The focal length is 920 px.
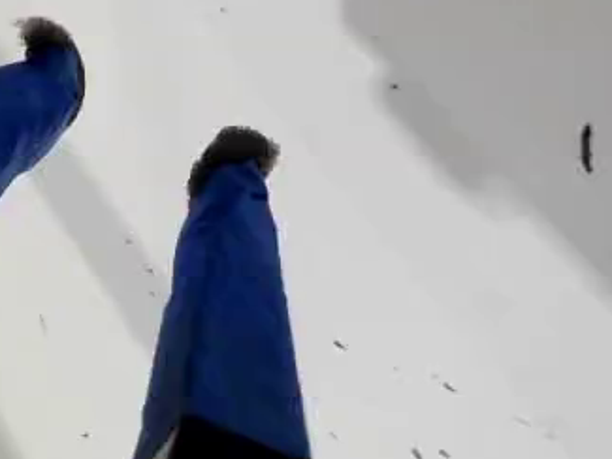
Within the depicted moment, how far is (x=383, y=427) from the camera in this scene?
268mm

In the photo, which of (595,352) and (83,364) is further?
(83,364)

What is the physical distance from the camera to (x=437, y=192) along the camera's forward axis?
234mm

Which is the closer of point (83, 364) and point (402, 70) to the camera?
point (402, 70)

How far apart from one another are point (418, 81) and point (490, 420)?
0.088 meters

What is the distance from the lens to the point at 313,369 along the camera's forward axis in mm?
278

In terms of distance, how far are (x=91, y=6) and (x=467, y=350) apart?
0.158 meters

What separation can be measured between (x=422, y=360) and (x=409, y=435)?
2.5 centimetres

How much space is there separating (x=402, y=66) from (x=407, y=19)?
11mm

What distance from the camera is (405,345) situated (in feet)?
0.834

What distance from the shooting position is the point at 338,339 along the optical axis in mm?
269

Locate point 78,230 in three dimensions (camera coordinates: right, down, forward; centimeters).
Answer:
(-8.3, 0.0, 33.2)

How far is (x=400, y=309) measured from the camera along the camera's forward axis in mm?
252

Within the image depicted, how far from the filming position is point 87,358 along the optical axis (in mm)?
351

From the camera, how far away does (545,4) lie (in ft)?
0.670

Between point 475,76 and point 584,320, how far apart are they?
61mm

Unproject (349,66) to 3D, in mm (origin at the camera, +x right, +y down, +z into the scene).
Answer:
(11, -42, 238)

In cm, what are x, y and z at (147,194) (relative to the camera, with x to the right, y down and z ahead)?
(-5.2, -1.2, 30.1)

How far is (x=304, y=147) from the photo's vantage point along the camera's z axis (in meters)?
0.256

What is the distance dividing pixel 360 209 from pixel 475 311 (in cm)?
4.0
